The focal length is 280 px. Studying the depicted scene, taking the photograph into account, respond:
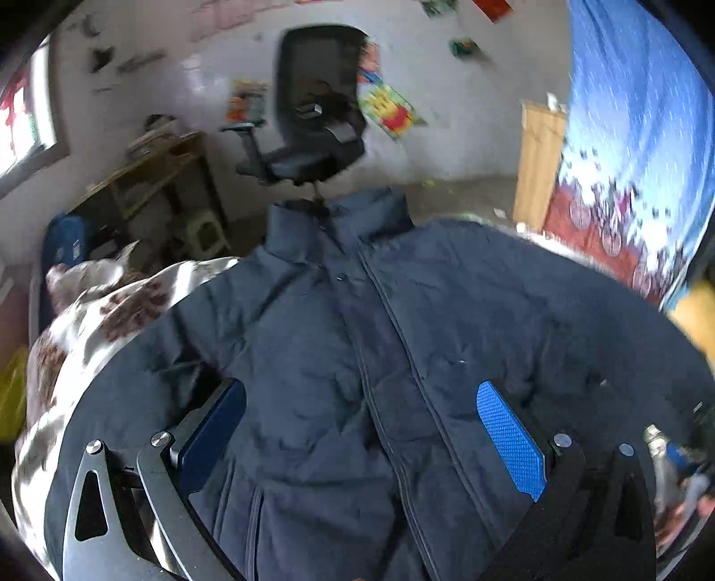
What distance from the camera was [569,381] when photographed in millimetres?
210

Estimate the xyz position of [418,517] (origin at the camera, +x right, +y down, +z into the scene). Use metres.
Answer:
(0.041, 0.149, 0.142)

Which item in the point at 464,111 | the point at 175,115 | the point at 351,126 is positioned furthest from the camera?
the point at 464,111

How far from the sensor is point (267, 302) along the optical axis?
0.32 meters

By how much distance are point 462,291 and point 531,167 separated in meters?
1.26

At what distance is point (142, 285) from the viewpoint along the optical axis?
33.4 cm

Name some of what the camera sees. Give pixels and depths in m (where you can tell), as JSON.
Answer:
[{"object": "floral bedspread", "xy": [103, 308]}, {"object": "wooden desk", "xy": [151, 178], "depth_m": 0.732}, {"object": "blue bag", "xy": [62, 250]}, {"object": "black office chair", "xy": [312, 130], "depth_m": 0.749}, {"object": "dark navy padded jacket", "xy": [339, 349], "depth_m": 0.265}, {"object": "wooden cabinet", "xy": [536, 165], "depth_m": 1.021}]

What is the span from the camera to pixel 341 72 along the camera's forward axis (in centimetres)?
70.8

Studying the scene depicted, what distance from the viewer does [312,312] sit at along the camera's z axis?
0.30 metres

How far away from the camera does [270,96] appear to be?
3.964ft

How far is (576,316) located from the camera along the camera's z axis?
0.25 meters

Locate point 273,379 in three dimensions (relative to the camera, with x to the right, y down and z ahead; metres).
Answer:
(-0.085, 0.078, 0.255)

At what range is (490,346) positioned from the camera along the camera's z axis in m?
0.26

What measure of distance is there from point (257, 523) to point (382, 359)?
18.5 cm

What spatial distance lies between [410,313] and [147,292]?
0.39 m

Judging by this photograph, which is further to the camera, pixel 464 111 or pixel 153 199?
pixel 464 111

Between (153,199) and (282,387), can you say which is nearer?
(282,387)
